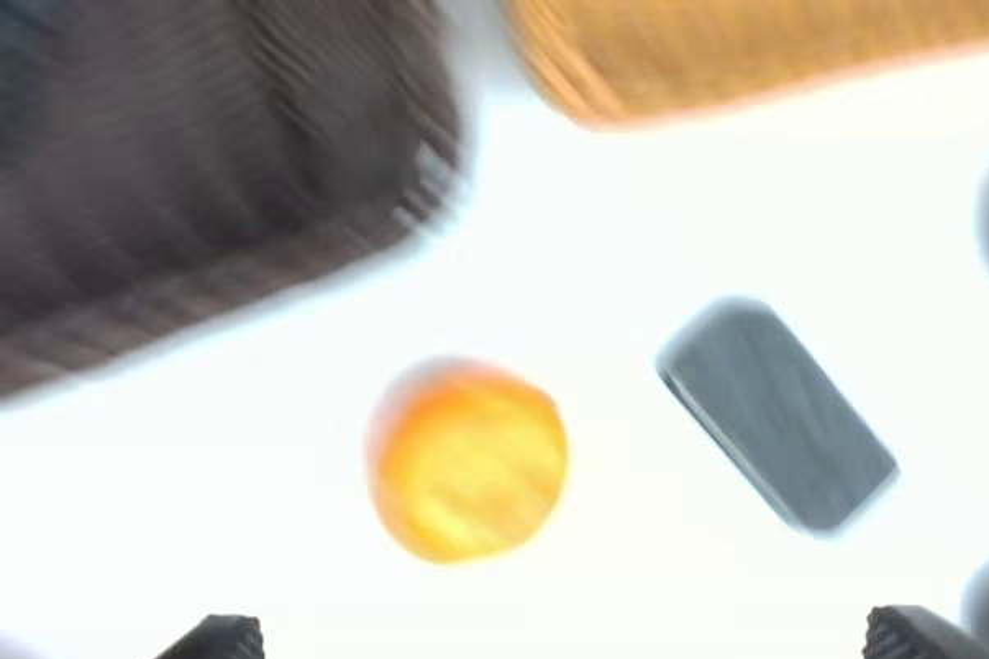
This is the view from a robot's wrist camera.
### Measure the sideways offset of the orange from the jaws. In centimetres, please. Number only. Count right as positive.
-2.4

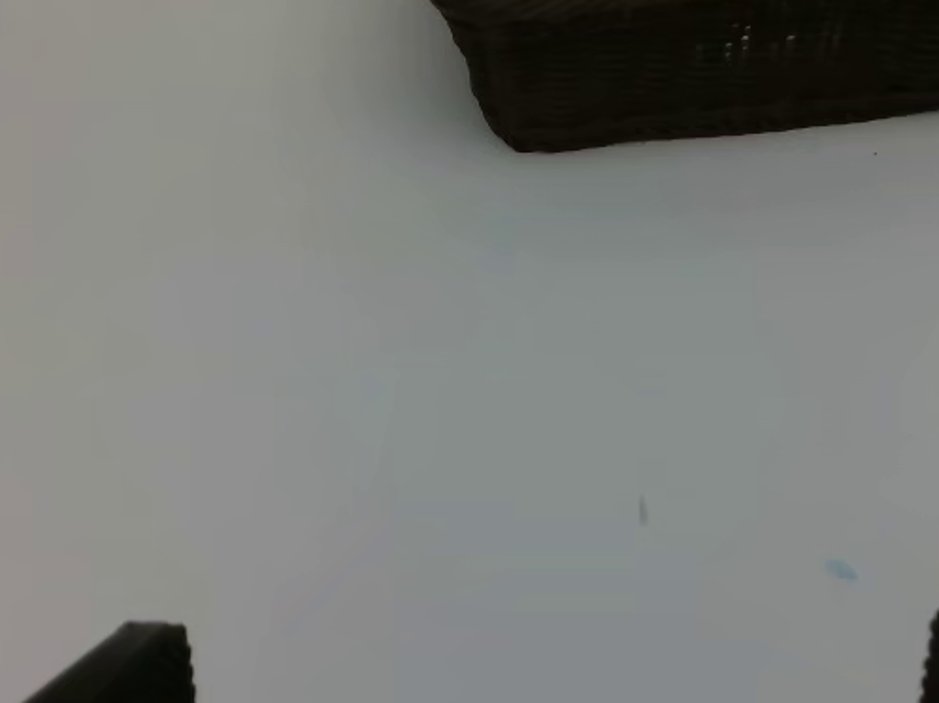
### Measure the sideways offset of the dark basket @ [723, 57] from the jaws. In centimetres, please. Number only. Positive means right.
8.4

